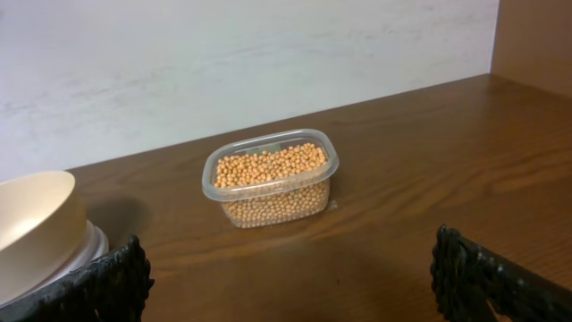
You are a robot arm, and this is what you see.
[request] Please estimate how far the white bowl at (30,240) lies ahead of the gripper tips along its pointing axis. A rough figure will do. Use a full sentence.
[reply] The approach-axis offset between the TCP and the white bowl at (30,240) is 0.13 metres.
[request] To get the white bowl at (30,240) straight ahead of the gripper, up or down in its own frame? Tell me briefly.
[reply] Move the gripper down.
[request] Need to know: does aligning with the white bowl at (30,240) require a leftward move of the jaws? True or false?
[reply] True
